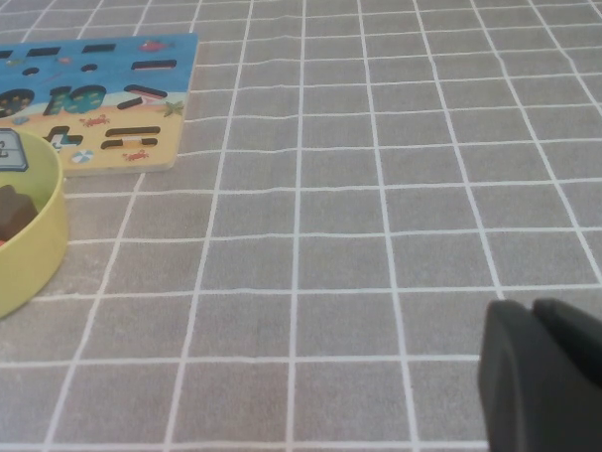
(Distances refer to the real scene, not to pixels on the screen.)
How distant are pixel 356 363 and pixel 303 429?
38mm

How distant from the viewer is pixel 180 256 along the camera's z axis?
1.038 ft

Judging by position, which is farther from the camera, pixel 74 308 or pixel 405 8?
pixel 405 8

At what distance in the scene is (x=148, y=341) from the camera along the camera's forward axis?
276 mm

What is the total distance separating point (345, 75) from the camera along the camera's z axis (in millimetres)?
447

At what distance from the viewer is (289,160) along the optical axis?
37.3cm

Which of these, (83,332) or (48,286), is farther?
(48,286)

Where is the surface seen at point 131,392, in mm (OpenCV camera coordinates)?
(-72, 71, 257)

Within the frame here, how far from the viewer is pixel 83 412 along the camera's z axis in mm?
251

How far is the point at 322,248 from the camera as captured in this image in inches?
12.30

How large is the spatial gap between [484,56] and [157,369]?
33.2 centimetres

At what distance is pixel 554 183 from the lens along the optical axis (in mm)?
339

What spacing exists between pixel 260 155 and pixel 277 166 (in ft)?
0.056

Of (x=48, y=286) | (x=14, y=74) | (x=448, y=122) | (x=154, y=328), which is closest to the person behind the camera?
(x=154, y=328)

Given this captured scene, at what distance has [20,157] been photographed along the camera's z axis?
33.7cm

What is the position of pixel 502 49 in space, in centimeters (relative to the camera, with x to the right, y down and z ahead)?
(15.1, -13.3, 45.7)

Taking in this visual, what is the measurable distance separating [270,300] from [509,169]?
16.4cm

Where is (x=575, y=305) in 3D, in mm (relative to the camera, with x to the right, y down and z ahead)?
(124, 36, 275)

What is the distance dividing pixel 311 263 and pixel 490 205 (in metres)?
0.105

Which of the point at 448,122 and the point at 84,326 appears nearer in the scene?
the point at 84,326

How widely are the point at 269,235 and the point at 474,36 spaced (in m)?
0.265

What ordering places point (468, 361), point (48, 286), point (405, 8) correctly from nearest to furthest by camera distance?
point (468, 361)
point (48, 286)
point (405, 8)

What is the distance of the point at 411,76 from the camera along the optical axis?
437 millimetres
